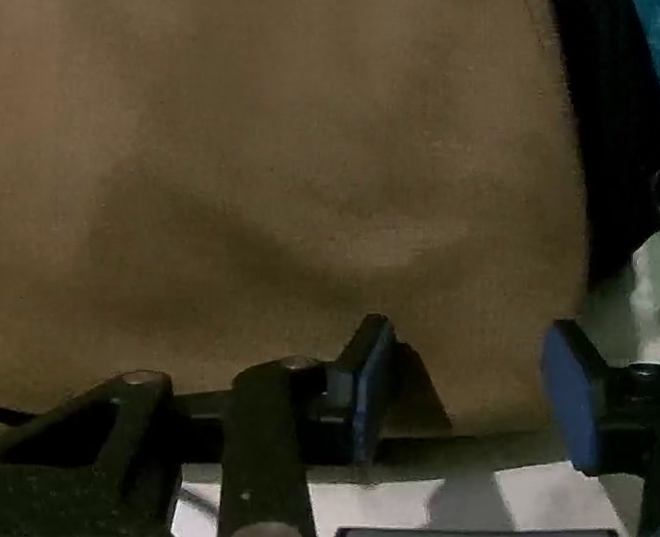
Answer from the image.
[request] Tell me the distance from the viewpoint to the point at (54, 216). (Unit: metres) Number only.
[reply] 0.193
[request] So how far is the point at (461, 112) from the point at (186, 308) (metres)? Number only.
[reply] 0.088
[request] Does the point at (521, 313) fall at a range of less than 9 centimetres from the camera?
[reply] no
